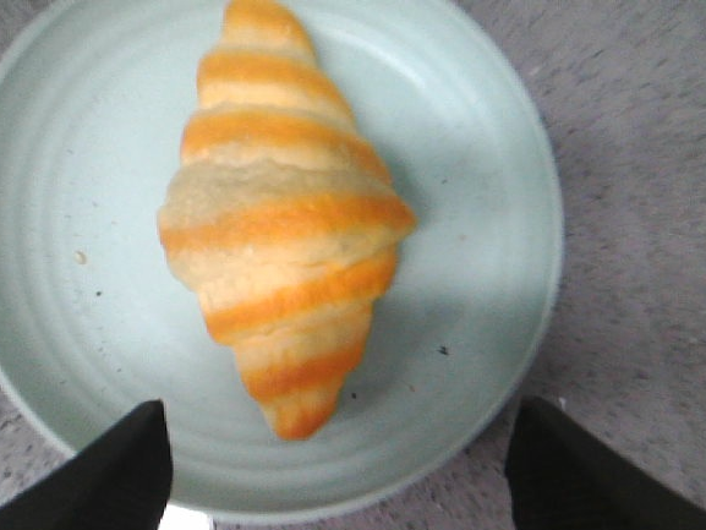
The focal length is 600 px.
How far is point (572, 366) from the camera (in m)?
0.24
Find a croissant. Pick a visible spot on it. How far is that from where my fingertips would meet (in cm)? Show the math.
Where the fingertips would meet: at (354, 443), depth ≈ 11.7 cm
Croissant: at (285, 220), depth ≈ 16.9 cm
Forward = object depth − fingertip depth = 16.9 − 11.7 = 5.2 cm
Right of the fingertips ≈ -1.9 cm
Down from the fingertips ≈ -4.9 cm
Total distance = √(forward² + right² + down²) = √(5.2² + (-1.9)² + (-4.9)²) = 7.4 cm
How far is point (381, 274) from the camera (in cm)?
19.5
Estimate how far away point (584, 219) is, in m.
0.25
